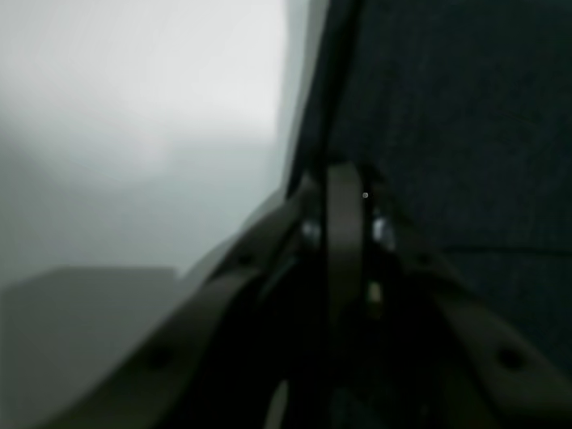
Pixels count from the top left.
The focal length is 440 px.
Input: How much distance separates the camera from the point at (523, 227)? [cm]
Output: It's about 12.0 centimetres away.
Input: What's the camera depth reading for the point at (534, 16)? [cm]
Output: About 11.8 centimetres.
Input: How far does the point at (5, 247) lie from the point of view of this shot? [cm]
Output: Maybe 12.9 centimetres.
